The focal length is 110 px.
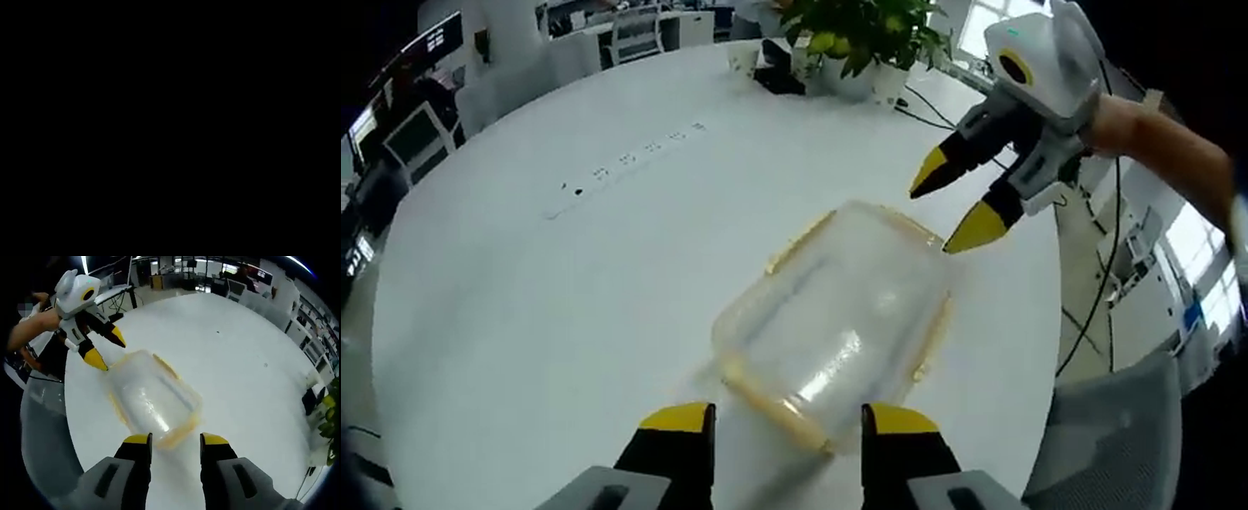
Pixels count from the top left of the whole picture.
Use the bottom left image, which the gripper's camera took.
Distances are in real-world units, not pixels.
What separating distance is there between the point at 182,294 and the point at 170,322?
3.723 m

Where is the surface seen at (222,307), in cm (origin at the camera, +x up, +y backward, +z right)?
(46.1, -50.8, 28.6)

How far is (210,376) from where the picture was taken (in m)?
0.259

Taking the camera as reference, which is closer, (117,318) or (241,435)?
(241,435)

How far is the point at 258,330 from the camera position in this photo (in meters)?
0.387

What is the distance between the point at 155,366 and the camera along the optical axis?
0.282 m

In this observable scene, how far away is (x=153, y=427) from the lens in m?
0.205

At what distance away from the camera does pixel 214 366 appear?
27.4 centimetres

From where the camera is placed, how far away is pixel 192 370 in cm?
27.0

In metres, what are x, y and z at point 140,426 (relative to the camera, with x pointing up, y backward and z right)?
(-0.083, -0.207, -0.068)

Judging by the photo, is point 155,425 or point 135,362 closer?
point 155,425

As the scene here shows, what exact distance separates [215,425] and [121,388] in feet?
0.752

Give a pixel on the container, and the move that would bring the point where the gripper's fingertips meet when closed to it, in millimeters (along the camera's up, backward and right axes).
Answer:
(151, 399), offset (24, -109, -60)

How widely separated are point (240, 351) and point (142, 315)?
460mm

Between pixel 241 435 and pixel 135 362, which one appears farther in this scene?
pixel 135 362

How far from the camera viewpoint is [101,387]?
0.258 meters

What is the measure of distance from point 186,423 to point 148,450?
5.53 inches

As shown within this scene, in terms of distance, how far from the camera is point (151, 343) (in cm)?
33.2
